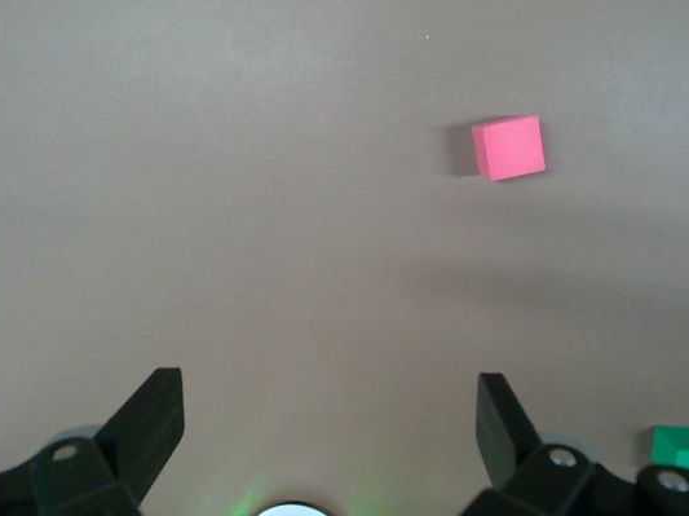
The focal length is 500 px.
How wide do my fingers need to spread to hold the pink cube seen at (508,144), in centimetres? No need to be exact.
Looks like 7 cm.

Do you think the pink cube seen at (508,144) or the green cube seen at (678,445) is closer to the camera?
The pink cube is closer to the camera.

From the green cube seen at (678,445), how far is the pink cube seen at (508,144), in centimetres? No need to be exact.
Roughly 44 cm in a straight line.

